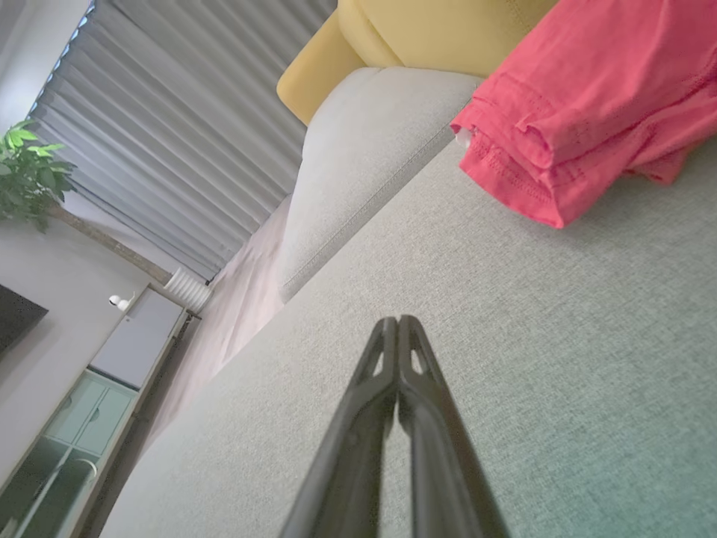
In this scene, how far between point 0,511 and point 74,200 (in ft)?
9.281

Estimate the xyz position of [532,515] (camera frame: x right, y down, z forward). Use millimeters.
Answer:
(65, 92, 124)

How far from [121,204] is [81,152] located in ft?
1.773

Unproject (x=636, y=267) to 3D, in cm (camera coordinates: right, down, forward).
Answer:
(12.1, -0.1, 14.8)

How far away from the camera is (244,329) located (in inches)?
81.44

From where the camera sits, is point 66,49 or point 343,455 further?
point 66,49

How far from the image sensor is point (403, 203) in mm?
385

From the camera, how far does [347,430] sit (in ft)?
0.218

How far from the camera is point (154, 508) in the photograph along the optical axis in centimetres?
38.6

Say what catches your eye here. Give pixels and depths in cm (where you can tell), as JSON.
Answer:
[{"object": "potted plant", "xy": [12, 176], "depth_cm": 293.3}, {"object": "glass-fronted cabinet", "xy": [88, 418]}]

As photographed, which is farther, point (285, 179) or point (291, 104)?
point (285, 179)

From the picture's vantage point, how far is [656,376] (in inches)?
4.73

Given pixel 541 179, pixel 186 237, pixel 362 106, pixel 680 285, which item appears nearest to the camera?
pixel 680 285

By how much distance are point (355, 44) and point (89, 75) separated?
2.604 meters

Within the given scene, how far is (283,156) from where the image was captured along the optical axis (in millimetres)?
3814

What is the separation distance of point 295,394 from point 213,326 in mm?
2680

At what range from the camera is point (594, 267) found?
0.163 m

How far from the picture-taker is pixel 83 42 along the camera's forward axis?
3305 millimetres
